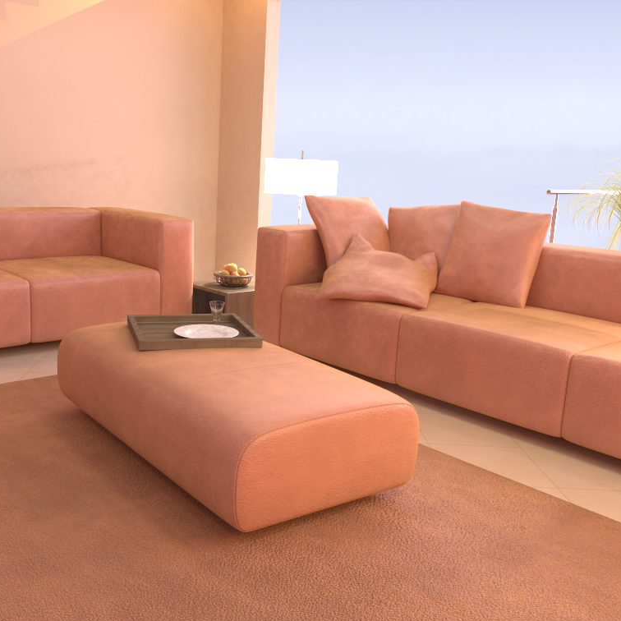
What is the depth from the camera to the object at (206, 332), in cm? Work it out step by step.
Opposite edges: (173, 331), (238, 331)
Actual size across the line of sight: about 24.1 cm
Size in the image = 238 - 173 = 65 px
Focal length: about 730 px
Depth = focal length * actual size / size in the image = 730 * 24.1 / 65 = 270.7 cm
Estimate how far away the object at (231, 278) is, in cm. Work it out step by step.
Opposite edges: (213, 274), (252, 278)
Actual size across the line of sight: about 23.4 cm
Size in the image = sqrt((252 - 213)^2 + (278 - 274)^2) = 39 px
Depth = focal length * actual size / size in the image = 730 * 23.4 / 39 = 438.0 cm
